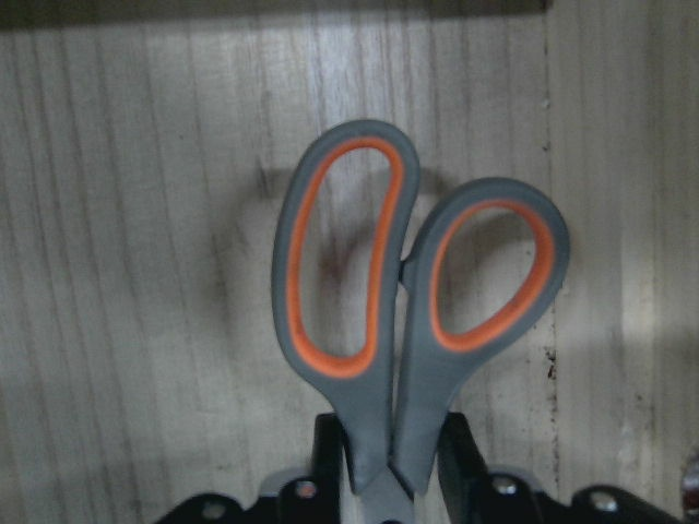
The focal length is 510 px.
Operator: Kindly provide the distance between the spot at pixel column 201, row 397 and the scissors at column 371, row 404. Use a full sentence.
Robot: The real-world distance between the spot at pixel column 201, row 397 and the scissors at column 371, row 404 is approximately 6.1 centimeters.
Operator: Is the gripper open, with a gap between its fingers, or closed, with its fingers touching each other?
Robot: Open, with a gap
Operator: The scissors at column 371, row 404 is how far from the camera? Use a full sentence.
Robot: The scissors at column 371, row 404 is at a depth of 14.1 centimeters.
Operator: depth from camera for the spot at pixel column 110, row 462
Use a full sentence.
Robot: The camera sees the spot at pixel column 110, row 462 at a depth of 16.7 centimeters.
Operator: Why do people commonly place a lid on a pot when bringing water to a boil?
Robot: A lid keeps heat from escaping, so the water boils sooner.
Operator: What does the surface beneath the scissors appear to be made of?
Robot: Light-coloured wood
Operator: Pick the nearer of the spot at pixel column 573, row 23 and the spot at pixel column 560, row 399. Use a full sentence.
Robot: Between the spot at pixel column 573, row 23 and the spot at pixel column 560, row 399, the one closer to the camera is the spot at pixel column 573, row 23.
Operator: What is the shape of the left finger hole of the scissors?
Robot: An elongated, rounded loop
